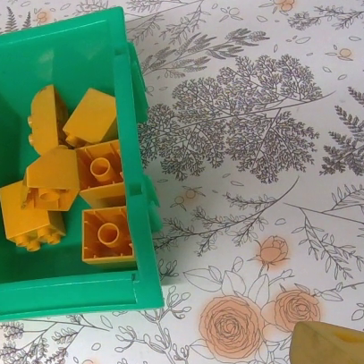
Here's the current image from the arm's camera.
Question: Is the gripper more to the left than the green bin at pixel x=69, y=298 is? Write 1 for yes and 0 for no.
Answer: 0

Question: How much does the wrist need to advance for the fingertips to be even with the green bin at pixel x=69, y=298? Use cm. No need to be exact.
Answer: 10 cm

